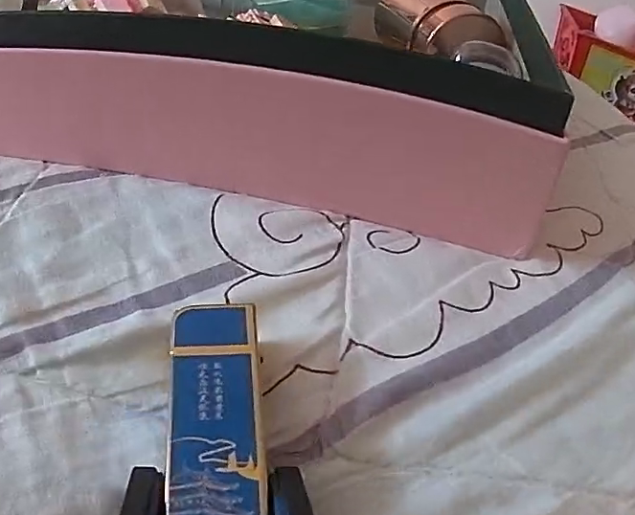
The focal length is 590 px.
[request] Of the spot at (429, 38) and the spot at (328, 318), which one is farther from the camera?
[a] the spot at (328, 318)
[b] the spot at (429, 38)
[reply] b
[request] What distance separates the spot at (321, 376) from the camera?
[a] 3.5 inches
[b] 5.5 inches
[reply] b
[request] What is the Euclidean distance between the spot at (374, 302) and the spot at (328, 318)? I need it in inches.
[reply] 0.6 inches
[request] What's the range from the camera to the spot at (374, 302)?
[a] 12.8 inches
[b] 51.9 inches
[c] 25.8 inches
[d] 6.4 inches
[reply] d
